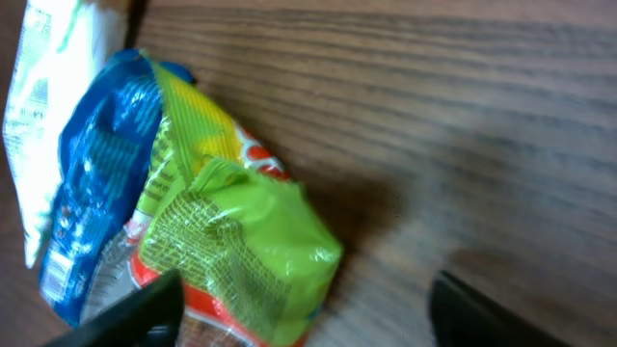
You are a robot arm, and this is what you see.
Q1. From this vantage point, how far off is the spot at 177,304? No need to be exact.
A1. Roughly 4 inches.

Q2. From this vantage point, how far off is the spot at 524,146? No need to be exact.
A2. Roughly 4 inches.

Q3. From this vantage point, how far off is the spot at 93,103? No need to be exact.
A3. Roughly 7 inches.

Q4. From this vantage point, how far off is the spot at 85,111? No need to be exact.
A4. Roughly 7 inches.

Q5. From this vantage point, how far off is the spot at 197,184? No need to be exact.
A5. Roughly 4 inches.

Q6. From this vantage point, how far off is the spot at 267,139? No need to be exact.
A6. Roughly 6 inches.

